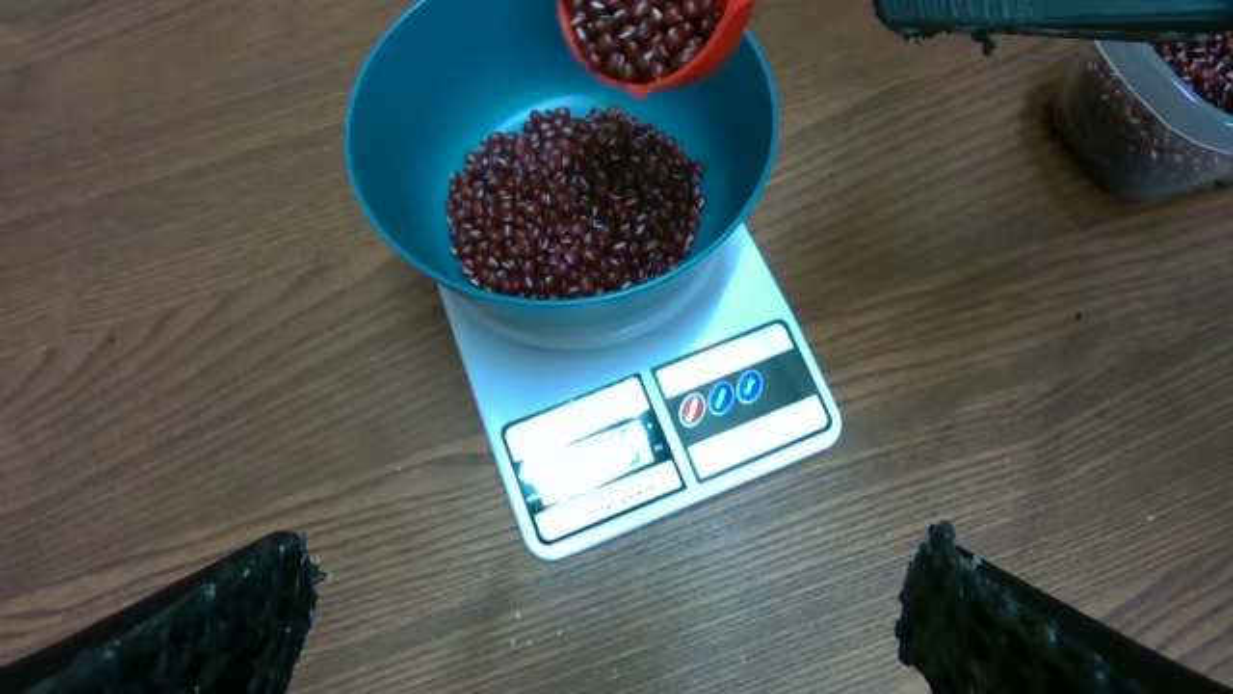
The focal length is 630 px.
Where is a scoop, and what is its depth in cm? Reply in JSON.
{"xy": [721, 45], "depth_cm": 19.1}
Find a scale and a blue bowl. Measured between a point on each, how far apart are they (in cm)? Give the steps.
Scale: at (636, 425), depth ≈ 28.1 cm
Blue bowl: at (472, 64), depth ≈ 29.1 cm
Offset across the image ≈ 18.3 cm
Depth offset = 29.1 - 28.1 = 1.0 cm
Straight-line distance = √(offset across the image² + depth offset²) = √(18.3² + 1.0²) = 18.3 cm
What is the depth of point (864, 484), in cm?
28.8
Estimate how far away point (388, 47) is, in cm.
25.3
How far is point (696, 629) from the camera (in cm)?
26.8
